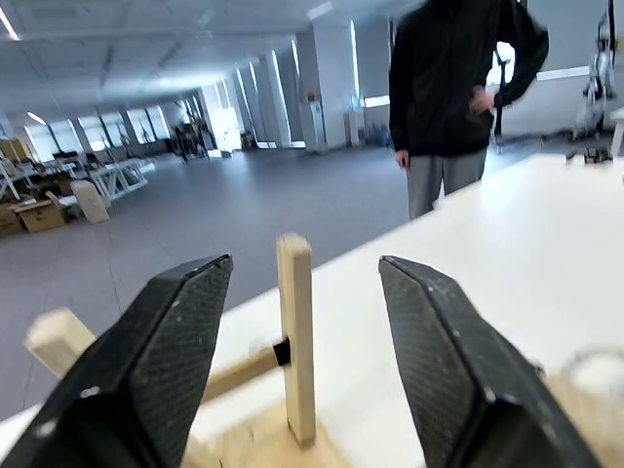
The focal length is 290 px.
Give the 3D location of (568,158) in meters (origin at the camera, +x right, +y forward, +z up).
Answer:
(0.911, 1.042, 0.320)

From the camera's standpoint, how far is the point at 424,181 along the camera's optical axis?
4.229 feet

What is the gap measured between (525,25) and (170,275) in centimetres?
148.0

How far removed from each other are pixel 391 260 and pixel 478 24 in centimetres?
133.7

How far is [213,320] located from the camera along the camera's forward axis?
0.08 m

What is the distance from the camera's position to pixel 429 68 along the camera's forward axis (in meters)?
1.11

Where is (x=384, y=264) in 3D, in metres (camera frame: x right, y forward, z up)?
(0.024, 0.097, -0.005)

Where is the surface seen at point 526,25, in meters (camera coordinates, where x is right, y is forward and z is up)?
(0.761, 1.035, 0.791)

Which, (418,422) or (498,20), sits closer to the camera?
(418,422)

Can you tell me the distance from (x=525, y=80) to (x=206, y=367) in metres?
1.45

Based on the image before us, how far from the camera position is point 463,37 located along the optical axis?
1041 mm

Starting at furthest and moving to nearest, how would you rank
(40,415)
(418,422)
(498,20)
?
(498,20) > (418,422) > (40,415)

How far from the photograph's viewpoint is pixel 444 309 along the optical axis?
0.06 meters

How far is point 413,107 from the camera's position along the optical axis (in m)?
1.18

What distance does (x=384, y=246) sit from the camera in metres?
0.66

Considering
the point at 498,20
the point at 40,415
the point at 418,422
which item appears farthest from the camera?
the point at 498,20

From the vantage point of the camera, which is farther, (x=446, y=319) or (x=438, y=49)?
(x=438, y=49)

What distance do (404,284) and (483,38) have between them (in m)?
1.35

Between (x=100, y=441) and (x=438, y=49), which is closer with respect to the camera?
(x=100, y=441)

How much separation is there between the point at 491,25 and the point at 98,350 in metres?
1.43

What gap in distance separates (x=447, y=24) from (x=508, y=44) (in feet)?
0.83

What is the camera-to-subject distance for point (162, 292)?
66 mm

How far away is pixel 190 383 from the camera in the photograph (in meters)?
0.07
